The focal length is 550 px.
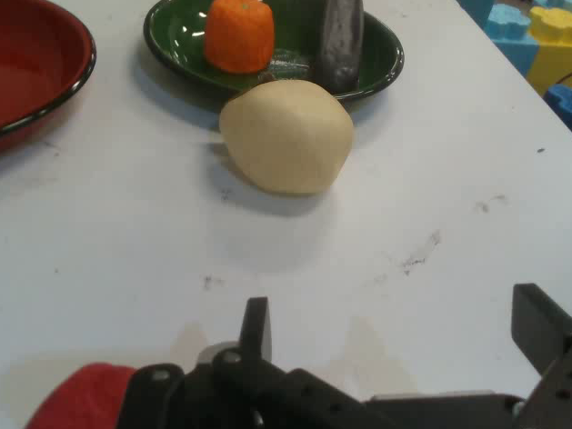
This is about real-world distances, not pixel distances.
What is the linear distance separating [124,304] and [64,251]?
5.2 cm

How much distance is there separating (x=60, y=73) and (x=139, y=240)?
0.183 m

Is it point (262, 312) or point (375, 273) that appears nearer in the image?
point (262, 312)

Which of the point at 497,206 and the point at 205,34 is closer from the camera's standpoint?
the point at 497,206

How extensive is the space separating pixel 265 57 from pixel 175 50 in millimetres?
78

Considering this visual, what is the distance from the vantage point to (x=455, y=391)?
0.278 m

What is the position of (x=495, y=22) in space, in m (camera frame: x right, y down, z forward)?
(0.464, -0.427, 1.230)

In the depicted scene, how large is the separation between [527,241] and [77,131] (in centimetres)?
31.9

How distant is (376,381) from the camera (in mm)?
275

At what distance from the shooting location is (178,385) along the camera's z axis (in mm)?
119

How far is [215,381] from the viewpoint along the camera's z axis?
0.125 metres

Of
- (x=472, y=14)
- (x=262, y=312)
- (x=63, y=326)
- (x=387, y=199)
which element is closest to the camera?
(x=262, y=312)

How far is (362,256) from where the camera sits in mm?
339

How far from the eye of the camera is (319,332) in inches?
11.51

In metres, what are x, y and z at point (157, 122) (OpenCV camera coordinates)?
(-0.096, -0.069, 0.414)

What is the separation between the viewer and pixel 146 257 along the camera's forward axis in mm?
315

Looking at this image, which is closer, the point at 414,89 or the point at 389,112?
the point at 389,112

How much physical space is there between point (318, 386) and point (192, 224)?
0.784 feet

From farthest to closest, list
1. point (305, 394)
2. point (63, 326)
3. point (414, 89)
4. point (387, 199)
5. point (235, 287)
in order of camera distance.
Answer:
point (414, 89) > point (387, 199) > point (235, 287) > point (63, 326) > point (305, 394)

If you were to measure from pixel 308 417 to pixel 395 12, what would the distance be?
0.612m

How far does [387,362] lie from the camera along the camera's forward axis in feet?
0.934

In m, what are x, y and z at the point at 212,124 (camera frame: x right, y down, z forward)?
(-0.057, -0.070, 0.423)

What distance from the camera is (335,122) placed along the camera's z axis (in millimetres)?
344
